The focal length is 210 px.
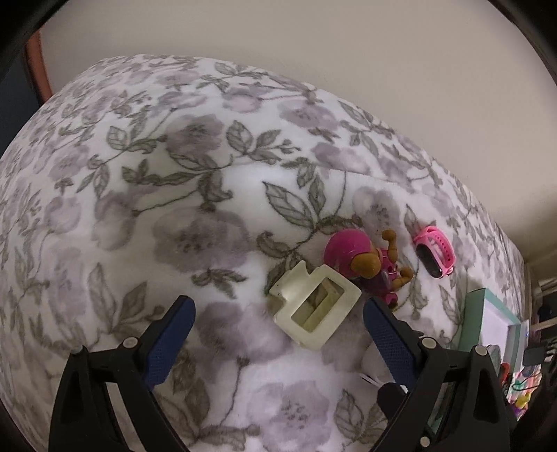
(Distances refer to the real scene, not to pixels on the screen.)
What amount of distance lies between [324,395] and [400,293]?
11.1 centimetres

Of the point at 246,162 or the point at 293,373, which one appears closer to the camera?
the point at 293,373

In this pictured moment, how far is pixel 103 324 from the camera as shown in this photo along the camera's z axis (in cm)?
11.2

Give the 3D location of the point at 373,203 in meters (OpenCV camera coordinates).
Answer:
(0.096, -0.035, 0.198)

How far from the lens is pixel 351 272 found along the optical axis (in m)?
0.139

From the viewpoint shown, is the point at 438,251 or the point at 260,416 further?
the point at 438,251

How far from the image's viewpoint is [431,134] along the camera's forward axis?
25.3cm

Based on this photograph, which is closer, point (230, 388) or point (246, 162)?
point (230, 388)

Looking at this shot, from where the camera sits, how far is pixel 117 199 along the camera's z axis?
148mm

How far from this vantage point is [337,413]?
0.122 metres

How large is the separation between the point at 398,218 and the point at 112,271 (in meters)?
0.266

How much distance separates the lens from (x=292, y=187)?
185mm

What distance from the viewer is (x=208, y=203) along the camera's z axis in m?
0.164

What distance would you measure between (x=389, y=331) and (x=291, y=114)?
0.243 m

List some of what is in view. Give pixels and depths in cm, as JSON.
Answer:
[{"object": "pink wristband", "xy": [433, 254], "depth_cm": 17.2}, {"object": "floral blanket", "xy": [174, 195], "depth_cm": 16.1}]

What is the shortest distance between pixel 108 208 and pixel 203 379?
16.0 cm

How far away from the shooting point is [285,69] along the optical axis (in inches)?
10.44

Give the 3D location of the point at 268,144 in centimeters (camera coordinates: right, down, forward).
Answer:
(-0.9, -9.5, 20.0)
